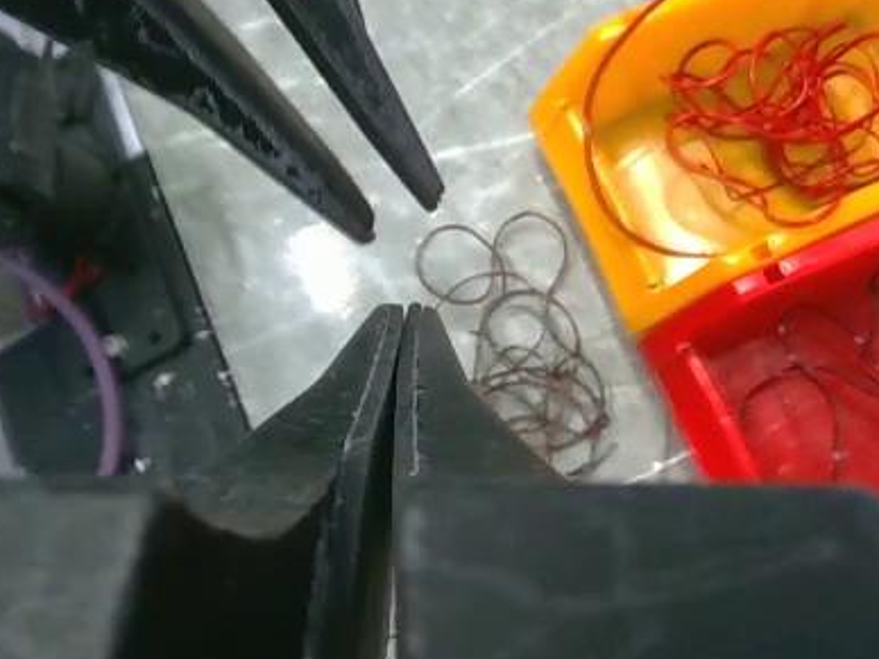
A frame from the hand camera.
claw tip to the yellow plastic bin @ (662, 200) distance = 306 mm.
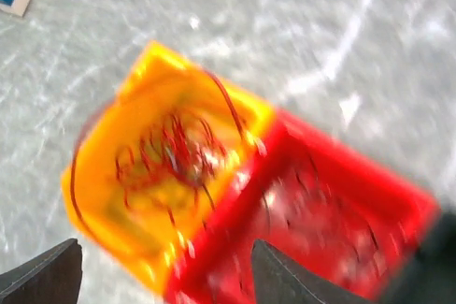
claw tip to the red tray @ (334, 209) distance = 215 mm.
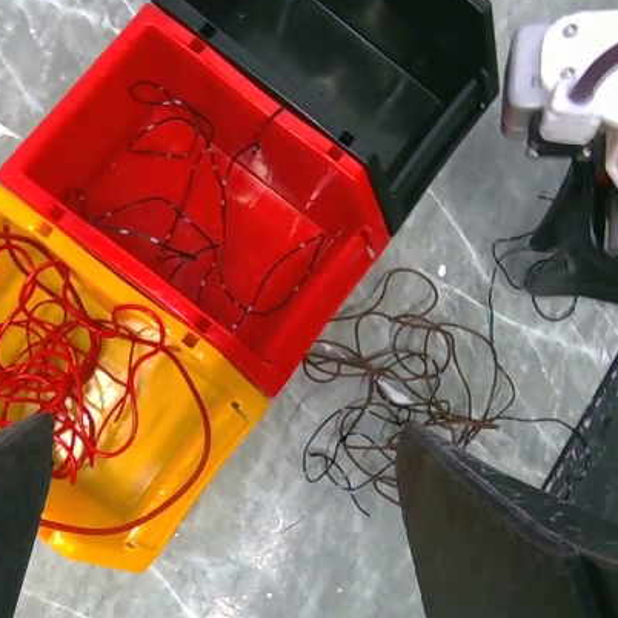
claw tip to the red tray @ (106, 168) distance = 270 mm.
